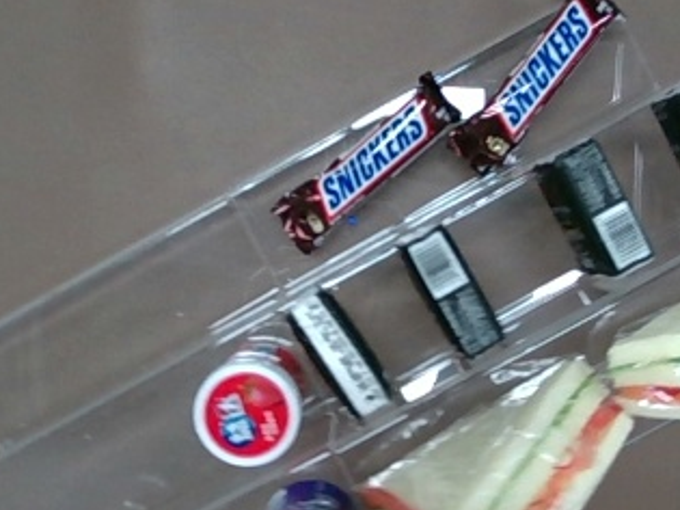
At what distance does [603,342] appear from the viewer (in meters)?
0.454

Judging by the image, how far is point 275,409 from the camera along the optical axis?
1.409ft

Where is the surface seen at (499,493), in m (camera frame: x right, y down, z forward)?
(0.071, 0.107, 0.366)

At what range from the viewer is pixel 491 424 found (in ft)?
1.385

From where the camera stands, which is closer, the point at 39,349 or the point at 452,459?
the point at 452,459

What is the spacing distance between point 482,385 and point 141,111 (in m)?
0.311

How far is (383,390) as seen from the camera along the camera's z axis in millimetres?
455

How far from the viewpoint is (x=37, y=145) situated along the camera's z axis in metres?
0.601

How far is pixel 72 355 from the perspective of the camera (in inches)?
23.70

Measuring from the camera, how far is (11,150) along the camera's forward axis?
0.601 meters

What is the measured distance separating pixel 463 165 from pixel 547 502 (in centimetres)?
27.0

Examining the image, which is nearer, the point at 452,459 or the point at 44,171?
the point at 452,459

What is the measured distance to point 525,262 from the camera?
58.0 cm

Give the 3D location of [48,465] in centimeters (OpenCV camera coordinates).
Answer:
(-21.4, 15.5, 60.4)

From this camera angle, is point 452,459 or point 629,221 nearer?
point 452,459

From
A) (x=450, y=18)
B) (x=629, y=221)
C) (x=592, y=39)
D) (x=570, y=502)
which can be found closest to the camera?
(x=570, y=502)

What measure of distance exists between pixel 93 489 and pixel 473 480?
0.341m

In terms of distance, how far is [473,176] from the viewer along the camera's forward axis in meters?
0.582

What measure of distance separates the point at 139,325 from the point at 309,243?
0.143m

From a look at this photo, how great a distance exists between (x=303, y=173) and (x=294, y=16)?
11.0cm

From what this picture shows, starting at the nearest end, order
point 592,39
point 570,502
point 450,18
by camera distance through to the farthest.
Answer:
point 570,502 → point 592,39 → point 450,18

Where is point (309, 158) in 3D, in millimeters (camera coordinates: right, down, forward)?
(-21, -67, 592)

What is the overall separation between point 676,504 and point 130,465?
397 mm
